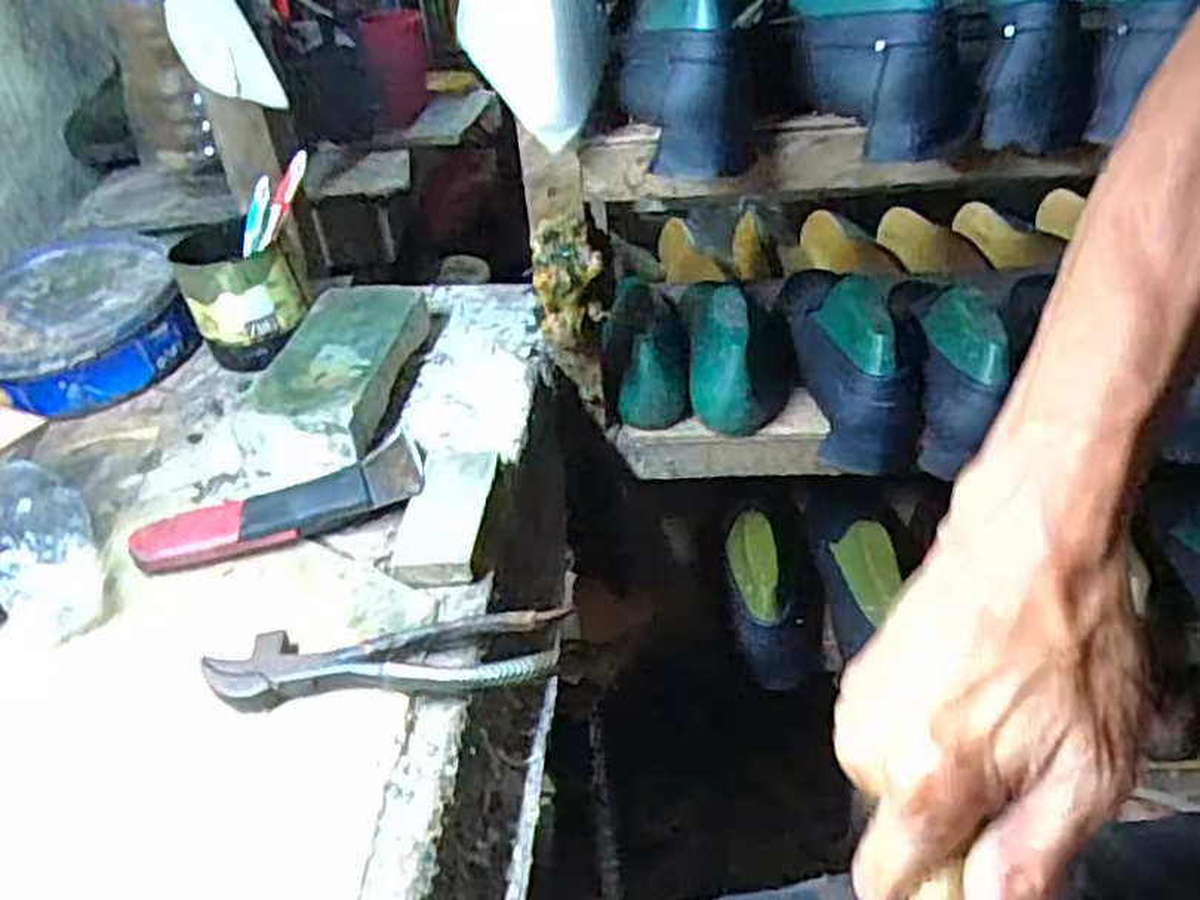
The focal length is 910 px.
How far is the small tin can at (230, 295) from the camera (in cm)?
72.9
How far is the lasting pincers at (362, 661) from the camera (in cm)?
47.1
